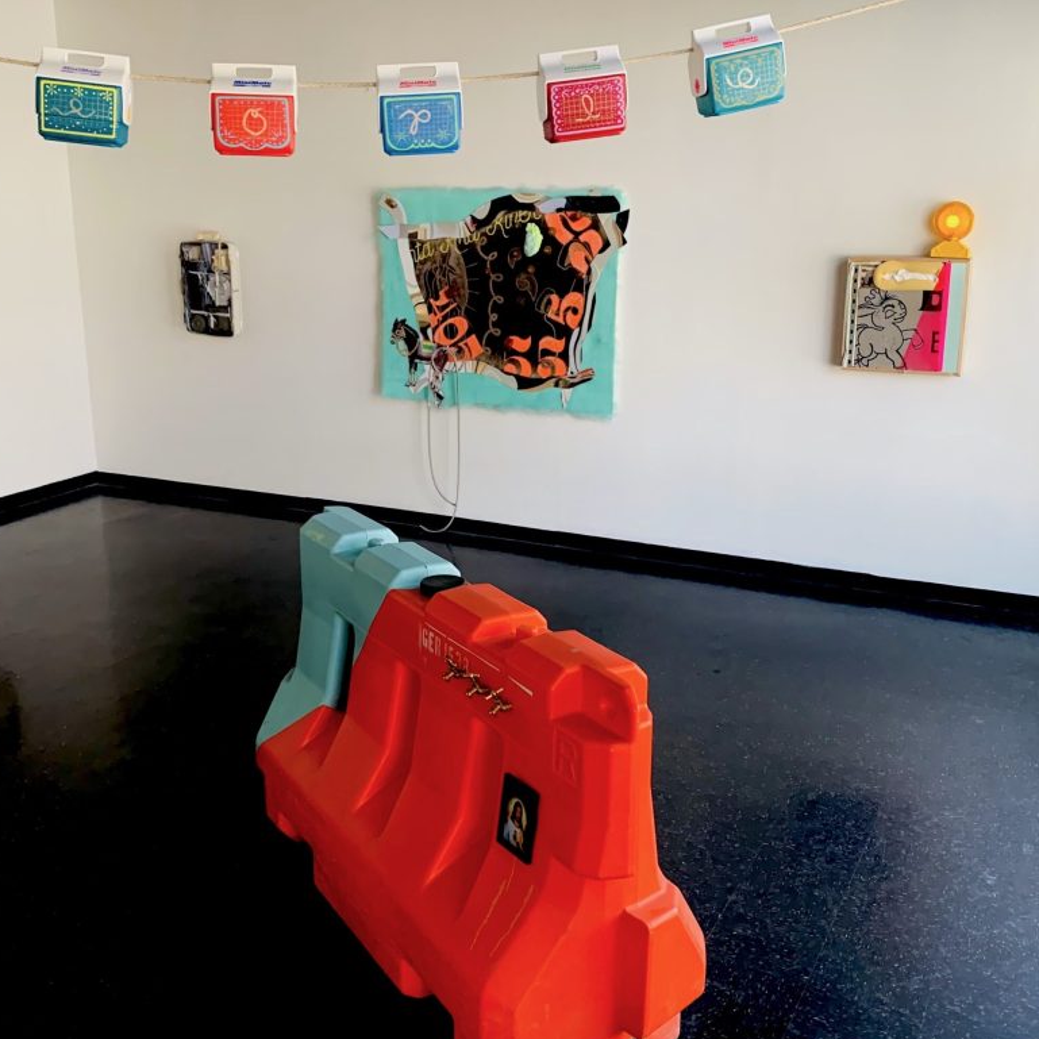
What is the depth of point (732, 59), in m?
2.947
